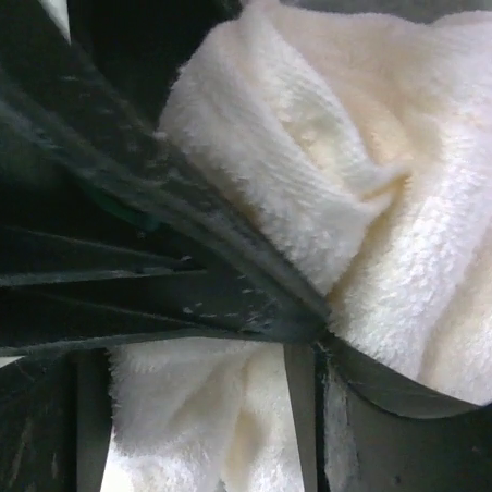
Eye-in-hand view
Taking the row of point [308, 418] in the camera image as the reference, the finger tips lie above it.
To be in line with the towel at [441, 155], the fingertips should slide 0.05 m to the right.
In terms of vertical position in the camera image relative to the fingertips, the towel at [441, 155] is further up.
